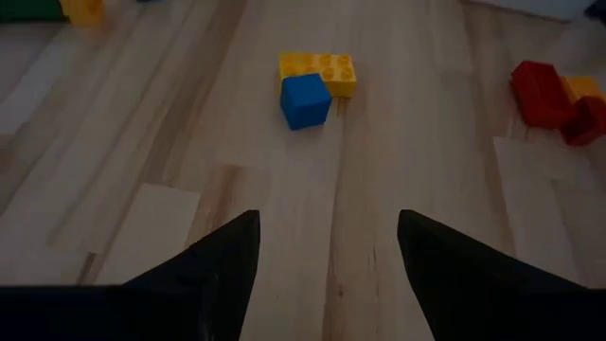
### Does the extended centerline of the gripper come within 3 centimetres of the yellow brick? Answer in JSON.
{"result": false}

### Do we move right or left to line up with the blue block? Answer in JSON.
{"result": "left"}

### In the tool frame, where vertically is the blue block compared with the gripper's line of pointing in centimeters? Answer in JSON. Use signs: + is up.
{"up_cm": 2.9}

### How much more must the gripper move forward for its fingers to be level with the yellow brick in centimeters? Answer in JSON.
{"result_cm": 17.5}

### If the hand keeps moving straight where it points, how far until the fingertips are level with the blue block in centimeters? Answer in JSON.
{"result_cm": 13.5}

